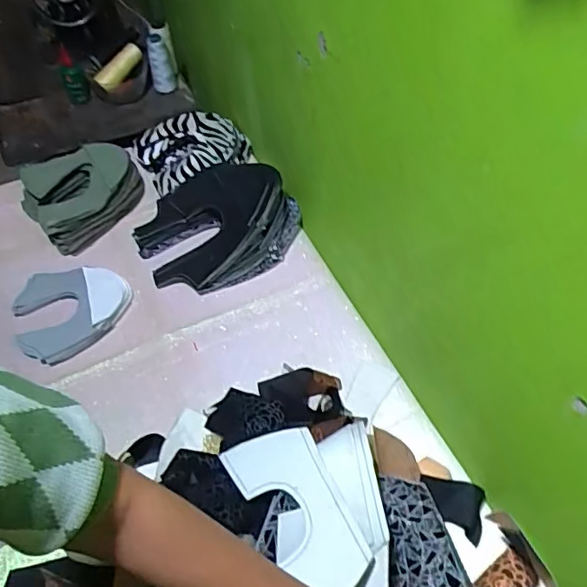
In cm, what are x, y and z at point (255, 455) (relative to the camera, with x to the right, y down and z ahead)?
(-4.0, 17.2, 58.2)

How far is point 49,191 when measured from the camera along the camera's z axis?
0.921 m

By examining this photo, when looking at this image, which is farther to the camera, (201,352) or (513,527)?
(201,352)

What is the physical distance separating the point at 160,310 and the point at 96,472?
0.492 meters

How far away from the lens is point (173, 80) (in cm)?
119.6

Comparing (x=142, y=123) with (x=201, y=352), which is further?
(x=142, y=123)

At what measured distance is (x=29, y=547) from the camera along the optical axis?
0.341m

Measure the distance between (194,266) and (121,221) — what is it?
0.203 metres

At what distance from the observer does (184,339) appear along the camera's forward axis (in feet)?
2.595

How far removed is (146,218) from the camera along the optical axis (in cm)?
92.3

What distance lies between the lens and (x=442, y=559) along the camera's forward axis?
56.3cm

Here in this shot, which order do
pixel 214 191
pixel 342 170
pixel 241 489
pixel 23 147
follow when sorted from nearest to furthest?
pixel 241 489
pixel 342 170
pixel 214 191
pixel 23 147

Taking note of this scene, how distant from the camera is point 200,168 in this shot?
949mm

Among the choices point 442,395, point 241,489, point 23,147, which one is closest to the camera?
point 241,489

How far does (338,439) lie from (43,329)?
0.477 metres

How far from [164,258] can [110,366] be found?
19.7cm

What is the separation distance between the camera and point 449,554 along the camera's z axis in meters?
0.564

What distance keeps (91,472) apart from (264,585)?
0.165 m

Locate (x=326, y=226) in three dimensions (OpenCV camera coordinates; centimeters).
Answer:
(5.1, -10.3, 83.8)

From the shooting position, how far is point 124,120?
1.176 meters

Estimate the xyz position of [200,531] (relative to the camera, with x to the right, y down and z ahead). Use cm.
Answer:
(-6.9, 17.7, 40.6)

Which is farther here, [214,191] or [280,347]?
[214,191]

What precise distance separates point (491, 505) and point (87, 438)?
0.476 metres
